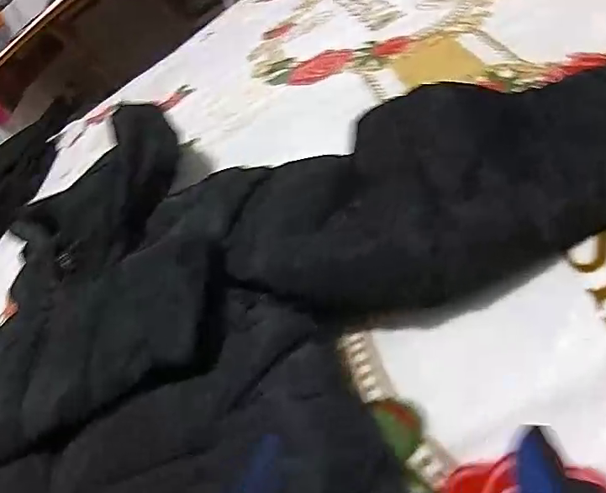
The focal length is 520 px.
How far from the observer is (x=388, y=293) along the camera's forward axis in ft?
0.959

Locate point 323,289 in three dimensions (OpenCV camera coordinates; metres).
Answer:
(0.012, 0.026, 0.309)

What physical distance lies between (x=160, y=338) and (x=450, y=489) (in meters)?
0.199

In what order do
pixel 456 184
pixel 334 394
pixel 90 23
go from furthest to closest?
pixel 90 23, pixel 456 184, pixel 334 394

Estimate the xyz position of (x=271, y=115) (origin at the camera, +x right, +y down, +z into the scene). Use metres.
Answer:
(-0.041, -0.155, 0.602)

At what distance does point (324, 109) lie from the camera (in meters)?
0.549

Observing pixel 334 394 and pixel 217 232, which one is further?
pixel 217 232

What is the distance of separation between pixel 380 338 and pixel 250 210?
0.527ft

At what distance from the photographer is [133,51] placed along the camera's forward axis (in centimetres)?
172.0

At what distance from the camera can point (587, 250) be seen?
0.270 meters

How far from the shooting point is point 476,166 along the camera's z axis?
0.964 ft

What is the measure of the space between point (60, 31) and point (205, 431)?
5.474 ft

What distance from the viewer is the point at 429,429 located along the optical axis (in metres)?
0.245

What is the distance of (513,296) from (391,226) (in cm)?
8.1

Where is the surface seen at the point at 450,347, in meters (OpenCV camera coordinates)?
(0.081, 0.055, 0.274)

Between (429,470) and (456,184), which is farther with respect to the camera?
(456,184)

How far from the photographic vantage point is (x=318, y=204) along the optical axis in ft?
1.220

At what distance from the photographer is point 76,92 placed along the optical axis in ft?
5.892

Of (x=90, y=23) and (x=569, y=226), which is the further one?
(x=90, y=23)

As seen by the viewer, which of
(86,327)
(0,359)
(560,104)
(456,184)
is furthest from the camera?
(0,359)

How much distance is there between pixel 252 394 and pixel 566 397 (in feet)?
0.553

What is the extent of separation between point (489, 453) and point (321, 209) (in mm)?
205

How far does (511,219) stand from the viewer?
27.5 centimetres
